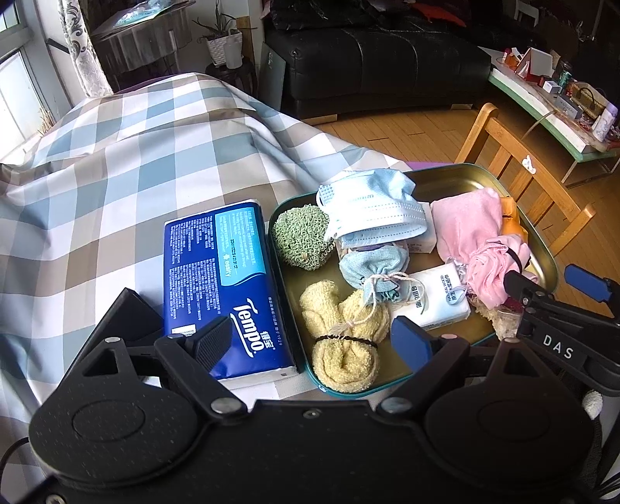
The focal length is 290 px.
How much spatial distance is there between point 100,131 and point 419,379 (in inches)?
26.71

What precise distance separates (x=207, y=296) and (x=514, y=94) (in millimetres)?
1443

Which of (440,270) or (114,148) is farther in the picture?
(114,148)

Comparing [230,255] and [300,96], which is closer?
[230,255]

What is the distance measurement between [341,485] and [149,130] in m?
0.517

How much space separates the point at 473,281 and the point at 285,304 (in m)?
0.163

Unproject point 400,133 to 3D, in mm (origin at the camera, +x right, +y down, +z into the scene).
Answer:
(352, -480, 1056)

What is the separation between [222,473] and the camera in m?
0.040

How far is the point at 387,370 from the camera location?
0.228 m

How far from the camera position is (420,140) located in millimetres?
1038

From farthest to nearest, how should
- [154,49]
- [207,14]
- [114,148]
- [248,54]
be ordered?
[248,54] → [207,14] → [154,49] → [114,148]

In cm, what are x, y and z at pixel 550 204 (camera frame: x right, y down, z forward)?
(32.3, -6.6, 29.2)

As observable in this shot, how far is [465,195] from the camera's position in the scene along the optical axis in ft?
0.894

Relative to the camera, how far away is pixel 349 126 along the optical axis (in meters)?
1.069

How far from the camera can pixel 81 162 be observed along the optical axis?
0.347 m

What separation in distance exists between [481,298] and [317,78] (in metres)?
0.911

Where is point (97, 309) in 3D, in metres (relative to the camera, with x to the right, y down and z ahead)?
(-0.250, 0.066, 0.263)

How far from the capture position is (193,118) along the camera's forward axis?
1.391 ft

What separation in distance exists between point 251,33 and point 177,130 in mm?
843

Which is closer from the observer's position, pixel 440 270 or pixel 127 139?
pixel 440 270

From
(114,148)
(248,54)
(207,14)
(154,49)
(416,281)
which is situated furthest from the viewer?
(248,54)

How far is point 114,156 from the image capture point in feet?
1.215

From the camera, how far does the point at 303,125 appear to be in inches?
21.43
